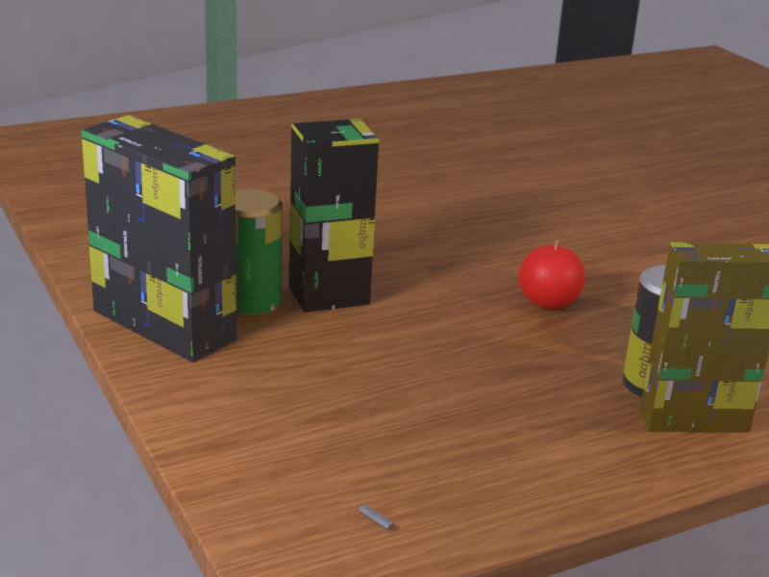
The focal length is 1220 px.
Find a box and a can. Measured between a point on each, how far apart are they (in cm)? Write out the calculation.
Box: pixel (332, 213), depth ≈ 125.7 cm
Can: pixel (258, 252), depth ≈ 124.9 cm
Difference across the image ≈ 8.6 cm
Depth difference = 125.7 - 124.9 = 0.8 cm
Total distance = √(difference across the image² + depth difference²) = √(8.6² + 0.8²) = 8.6 cm
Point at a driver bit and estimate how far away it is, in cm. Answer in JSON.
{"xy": [376, 517], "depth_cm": 99.4}
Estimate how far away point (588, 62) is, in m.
2.152
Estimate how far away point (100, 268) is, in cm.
124.5
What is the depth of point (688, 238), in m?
1.522
